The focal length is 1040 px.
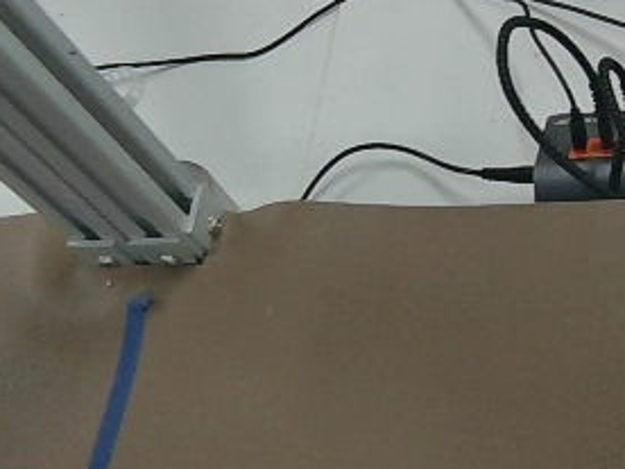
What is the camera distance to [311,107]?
680mm

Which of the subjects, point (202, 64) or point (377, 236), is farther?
point (202, 64)

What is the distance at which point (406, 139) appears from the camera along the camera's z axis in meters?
0.637

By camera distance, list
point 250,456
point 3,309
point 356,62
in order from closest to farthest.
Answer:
point 250,456 < point 3,309 < point 356,62

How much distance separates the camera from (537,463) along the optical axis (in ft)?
1.318

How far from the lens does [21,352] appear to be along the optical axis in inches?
20.64

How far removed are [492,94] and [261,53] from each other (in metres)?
0.175

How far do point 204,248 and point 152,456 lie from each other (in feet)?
0.315

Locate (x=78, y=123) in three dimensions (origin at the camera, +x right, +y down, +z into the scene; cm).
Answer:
(-9.0, -4.3, 41.7)

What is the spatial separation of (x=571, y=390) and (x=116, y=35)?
495 mm

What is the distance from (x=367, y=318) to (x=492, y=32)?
0.269 m

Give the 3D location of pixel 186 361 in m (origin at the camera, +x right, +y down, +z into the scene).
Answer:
(-0.056, 0.057, 0.486)

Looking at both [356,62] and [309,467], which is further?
[356,62]

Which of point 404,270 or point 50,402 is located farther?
point 50,402

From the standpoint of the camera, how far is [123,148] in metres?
0.457

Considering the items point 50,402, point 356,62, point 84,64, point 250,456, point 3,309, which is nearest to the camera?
point 84,64

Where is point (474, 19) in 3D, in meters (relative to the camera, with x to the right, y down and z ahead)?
(0.104, -0.140, 0.665)

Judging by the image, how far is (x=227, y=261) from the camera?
501 millimetres

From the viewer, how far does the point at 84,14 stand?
0.808m

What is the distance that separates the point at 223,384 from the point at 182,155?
26.1cm

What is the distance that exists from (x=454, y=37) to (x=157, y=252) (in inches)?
10.54

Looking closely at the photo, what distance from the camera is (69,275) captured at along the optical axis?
534 mm

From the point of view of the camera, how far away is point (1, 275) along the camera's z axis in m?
0.553
